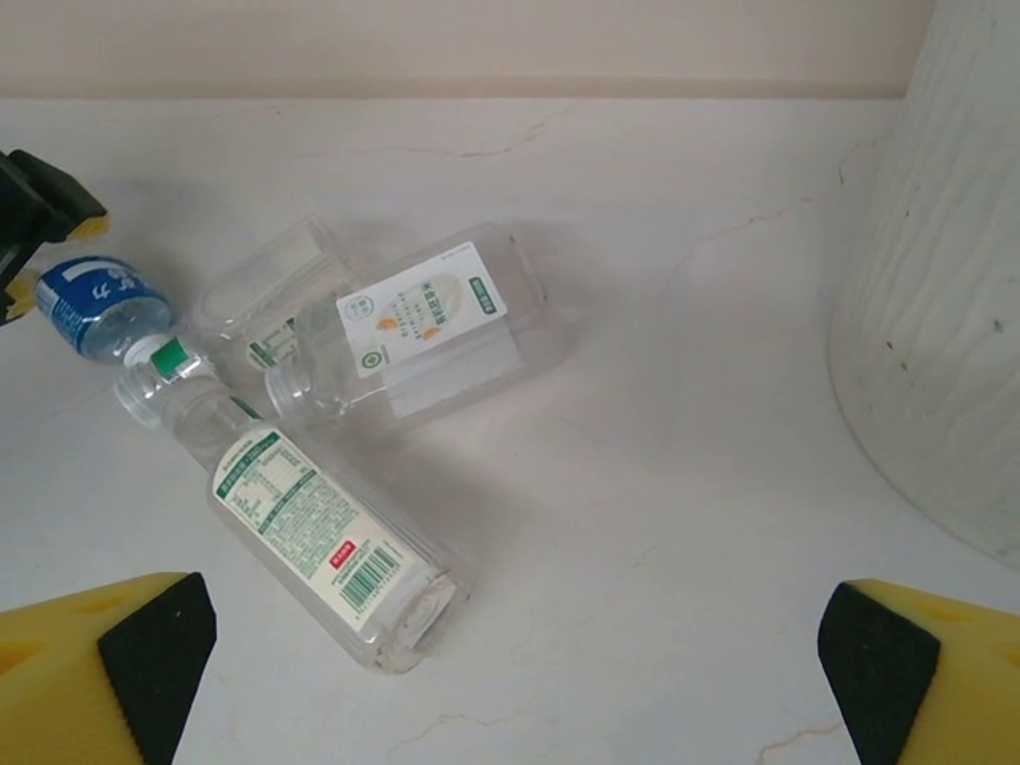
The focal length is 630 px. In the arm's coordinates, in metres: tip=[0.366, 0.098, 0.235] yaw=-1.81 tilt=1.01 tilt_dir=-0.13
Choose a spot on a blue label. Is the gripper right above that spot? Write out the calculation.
Blue label: at (80, 287)
Going straight down, the gripper lands at: (593, 704)
Gap right in the picture ≈ -0.300 m
Gap up in the picture ≈ 0.225 m
Picture right, in the arm's axes = (cos(yaw), sin(yaw)) = (cos(-1.81), sin(-1.81)) = (-0.237, -0.972)
Picture up, in the arm's axes = (-sin(yaw), cos(yaw)) = (0.972, -0.237)
Move = gap right × picture right + gap up × picture up = -0.300 × (-0.237, -0.972) + 0.225 × (0.972, -0.237) = (0.290, 0.238) m
Goal = tip + move = (0.366, 0.098) + (0.290, 0.238) = (0.656, 0.336) m
Distance to move = √(0.290² + 0.238²) = 0.375 m
Lined up (within 0.02 m)? 0.375 ≥ 0.02, so no
